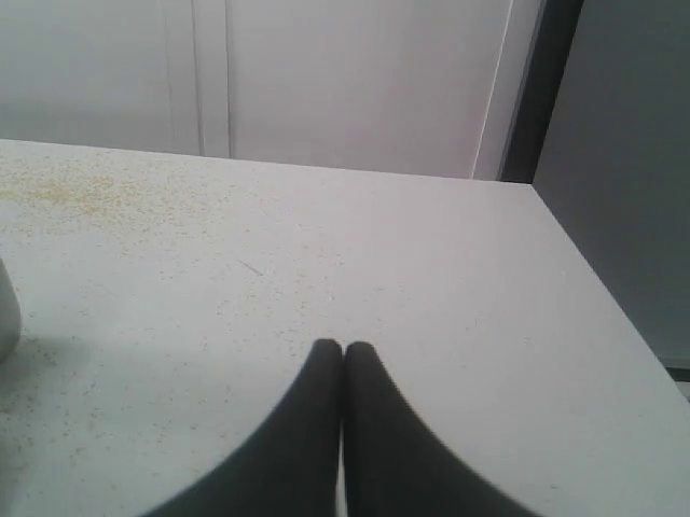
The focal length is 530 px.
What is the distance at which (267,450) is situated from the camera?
0.075 meters

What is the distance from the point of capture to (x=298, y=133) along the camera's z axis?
1.118 metres

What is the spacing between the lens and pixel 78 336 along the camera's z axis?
16.59 inches

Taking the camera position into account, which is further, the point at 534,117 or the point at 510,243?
the point at 534,117

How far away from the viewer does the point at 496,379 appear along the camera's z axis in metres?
0.408

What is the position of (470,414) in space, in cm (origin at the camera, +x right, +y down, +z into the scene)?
(8.9, 12.5, 37.7)

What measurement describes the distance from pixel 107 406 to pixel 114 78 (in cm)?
89.3

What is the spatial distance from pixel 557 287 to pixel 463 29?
651 mm

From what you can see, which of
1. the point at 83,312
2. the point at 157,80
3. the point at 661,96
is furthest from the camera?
the point at 157,80

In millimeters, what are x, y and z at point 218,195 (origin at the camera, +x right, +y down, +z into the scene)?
(-151, -51, 641)

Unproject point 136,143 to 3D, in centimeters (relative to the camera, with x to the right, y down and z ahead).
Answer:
(-44.5, -20.2, 114.6)

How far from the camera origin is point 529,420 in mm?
376

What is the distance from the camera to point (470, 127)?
1.091 metres

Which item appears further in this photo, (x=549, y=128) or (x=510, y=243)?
(x=549, y=128)

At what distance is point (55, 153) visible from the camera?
2.337ft

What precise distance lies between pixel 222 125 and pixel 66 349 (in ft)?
2.554

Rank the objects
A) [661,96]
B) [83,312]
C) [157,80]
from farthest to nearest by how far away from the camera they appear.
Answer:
1. [157,80]
2. [661,96]
3. [83,312]

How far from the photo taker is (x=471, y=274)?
53.0cm

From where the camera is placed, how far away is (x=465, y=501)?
0.065 m

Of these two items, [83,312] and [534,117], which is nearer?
[83,312]

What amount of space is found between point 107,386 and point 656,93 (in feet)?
3.260

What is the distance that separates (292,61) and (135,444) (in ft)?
2.802

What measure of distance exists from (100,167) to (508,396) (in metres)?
0.560
